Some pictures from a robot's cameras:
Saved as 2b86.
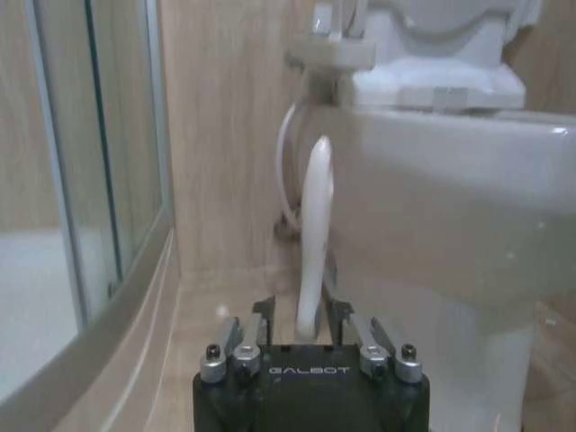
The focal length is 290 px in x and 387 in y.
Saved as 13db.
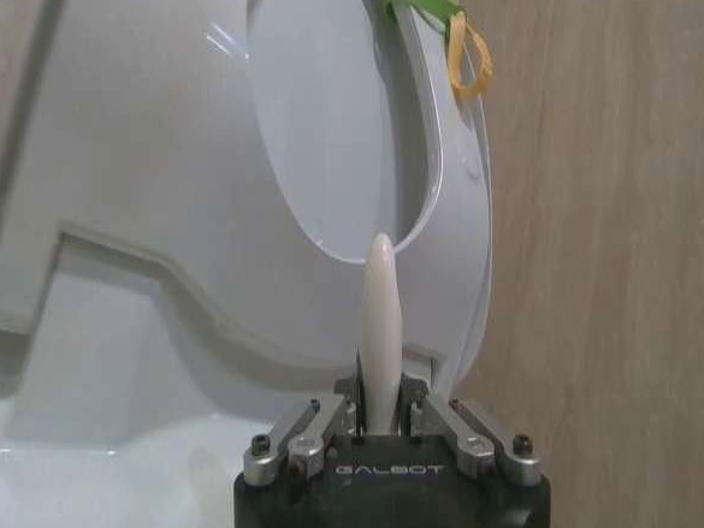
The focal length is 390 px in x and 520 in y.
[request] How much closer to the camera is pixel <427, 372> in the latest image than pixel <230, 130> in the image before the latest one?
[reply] 17.4 in
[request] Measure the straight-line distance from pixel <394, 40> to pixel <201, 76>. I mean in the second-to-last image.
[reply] about 20.0 in
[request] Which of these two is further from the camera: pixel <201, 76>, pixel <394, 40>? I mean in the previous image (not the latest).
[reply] pixel <201, 76>
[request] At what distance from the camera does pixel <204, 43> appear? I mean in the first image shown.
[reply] about 31.1 in
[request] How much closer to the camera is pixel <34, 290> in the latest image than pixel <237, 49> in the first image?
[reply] 23.4 in
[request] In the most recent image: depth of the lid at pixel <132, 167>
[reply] about 8.9 in
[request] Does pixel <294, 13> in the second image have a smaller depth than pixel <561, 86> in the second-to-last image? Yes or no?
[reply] yes
